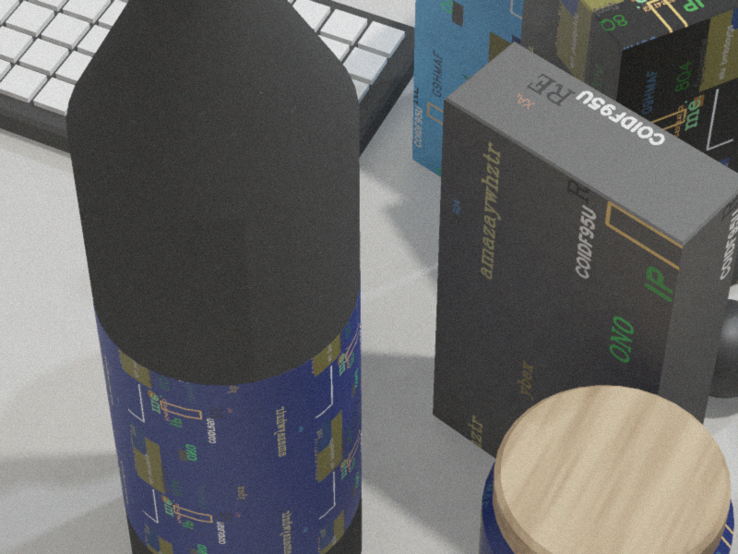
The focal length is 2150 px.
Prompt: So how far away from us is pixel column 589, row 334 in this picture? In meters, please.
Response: 0.748

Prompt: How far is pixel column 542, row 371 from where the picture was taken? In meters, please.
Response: 0.783

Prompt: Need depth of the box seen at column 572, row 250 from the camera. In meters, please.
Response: 0.724

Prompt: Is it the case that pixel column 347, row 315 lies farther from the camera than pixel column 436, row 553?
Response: No

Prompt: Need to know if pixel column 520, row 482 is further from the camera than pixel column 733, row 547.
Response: No

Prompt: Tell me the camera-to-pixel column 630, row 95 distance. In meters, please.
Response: 0.776

